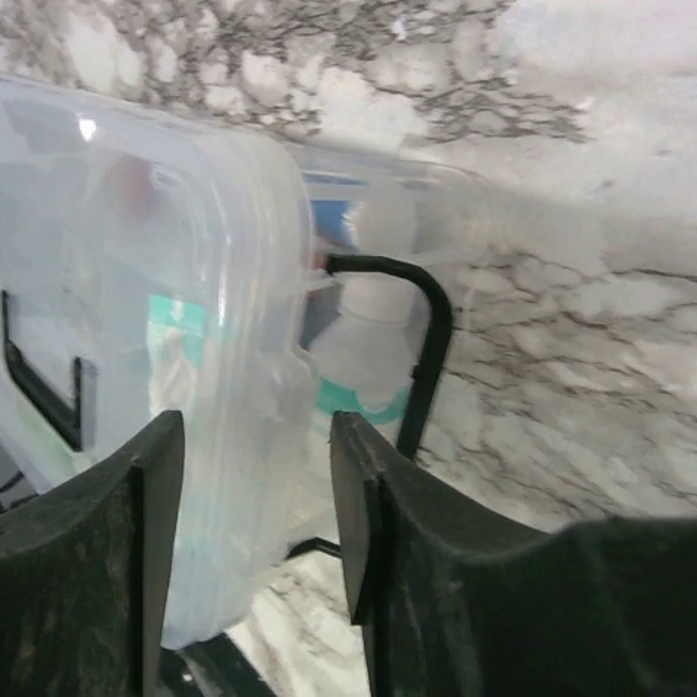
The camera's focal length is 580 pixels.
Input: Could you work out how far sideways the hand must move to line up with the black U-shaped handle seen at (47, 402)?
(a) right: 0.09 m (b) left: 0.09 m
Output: b
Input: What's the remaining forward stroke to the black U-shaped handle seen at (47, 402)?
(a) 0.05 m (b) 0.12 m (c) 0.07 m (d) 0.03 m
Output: a
